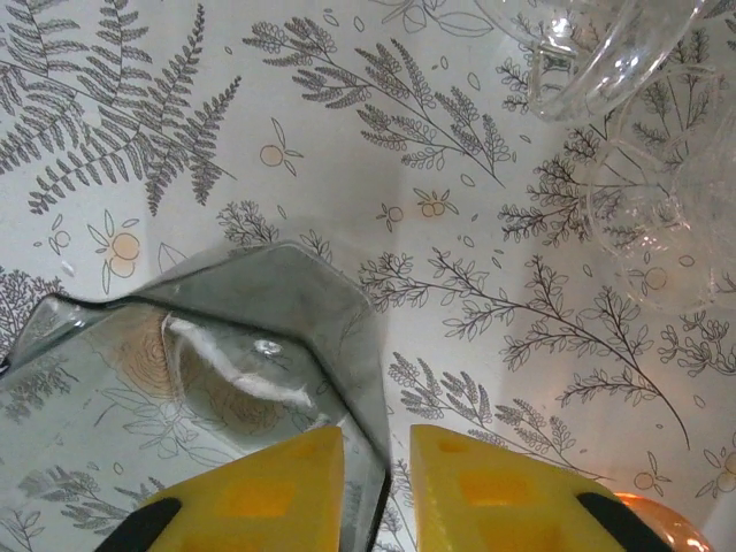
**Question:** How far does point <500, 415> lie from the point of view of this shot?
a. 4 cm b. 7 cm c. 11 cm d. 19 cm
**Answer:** d

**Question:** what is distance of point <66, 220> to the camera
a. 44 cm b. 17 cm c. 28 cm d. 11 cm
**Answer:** b

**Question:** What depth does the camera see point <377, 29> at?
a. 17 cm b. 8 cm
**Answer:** a

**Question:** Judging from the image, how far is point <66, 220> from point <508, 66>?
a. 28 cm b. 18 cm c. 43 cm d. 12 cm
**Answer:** b

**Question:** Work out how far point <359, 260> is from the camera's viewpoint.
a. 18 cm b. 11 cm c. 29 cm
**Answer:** a

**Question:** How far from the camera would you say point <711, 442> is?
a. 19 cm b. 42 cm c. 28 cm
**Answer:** a

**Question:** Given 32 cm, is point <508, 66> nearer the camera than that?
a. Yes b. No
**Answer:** a

